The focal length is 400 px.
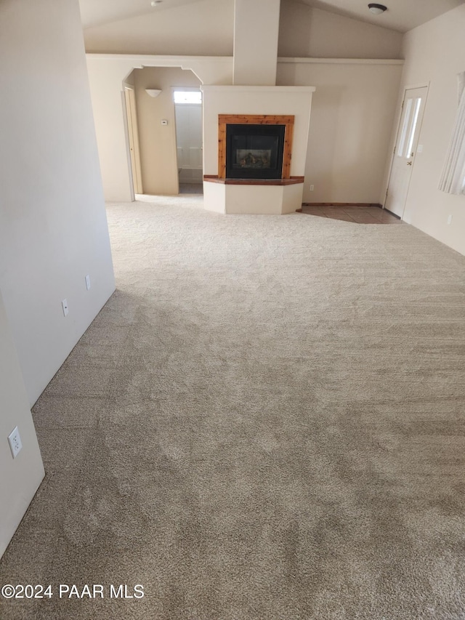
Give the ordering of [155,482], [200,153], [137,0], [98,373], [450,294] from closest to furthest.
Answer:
[155,482] → [98,373] → [450,294] → [137,0] → [200,153]

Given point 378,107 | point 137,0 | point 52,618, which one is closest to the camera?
point 52,618

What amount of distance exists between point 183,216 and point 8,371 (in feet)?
17.3

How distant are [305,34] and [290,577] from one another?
7.64 meters

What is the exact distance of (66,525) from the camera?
5.32 feet

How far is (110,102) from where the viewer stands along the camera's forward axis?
22.3ft

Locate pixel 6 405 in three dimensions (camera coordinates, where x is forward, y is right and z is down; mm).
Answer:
(1524, -862, 364)

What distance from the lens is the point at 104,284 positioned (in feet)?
11.5

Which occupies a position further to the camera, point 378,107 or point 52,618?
point 378,107

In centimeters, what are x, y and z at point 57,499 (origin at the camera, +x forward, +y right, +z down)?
(173, -76, 82)

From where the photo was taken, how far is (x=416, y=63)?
6133 millimetres

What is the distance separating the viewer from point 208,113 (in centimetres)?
635

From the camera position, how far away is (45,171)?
7.88 ft

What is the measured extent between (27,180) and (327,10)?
21.2 feet

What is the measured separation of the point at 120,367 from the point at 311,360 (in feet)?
4.25

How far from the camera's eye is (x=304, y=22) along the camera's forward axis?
6.55m

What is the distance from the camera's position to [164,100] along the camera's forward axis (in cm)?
775

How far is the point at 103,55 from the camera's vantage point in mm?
6438

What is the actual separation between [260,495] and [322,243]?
4014 mm

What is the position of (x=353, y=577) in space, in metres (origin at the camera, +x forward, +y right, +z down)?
(1.46, 0.44, 0.98)

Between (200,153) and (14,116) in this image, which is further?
(200,153)

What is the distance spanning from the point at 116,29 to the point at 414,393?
7.15 metres

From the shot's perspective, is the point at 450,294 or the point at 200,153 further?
the point at 200,153
